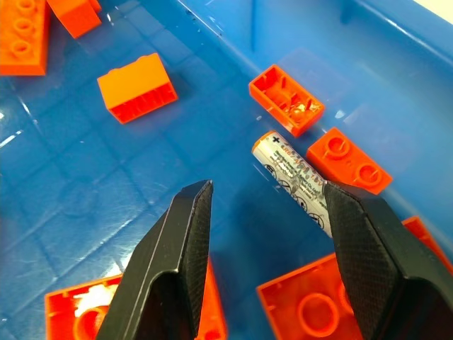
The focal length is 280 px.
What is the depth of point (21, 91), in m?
0.169
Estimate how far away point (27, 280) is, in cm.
12.7
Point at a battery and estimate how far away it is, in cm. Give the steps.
Location: (293, 181)
Edge pixels: (289, 193), (314, 170)
Apparent span = √((314 - 289)² + (193 - 170)²) = 34 px
True span ≈ 1.5 cm
Depth = focal length · true span / apparent span = 280 · 1.5 / 34 = 12.4 cm
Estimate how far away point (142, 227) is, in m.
0.131
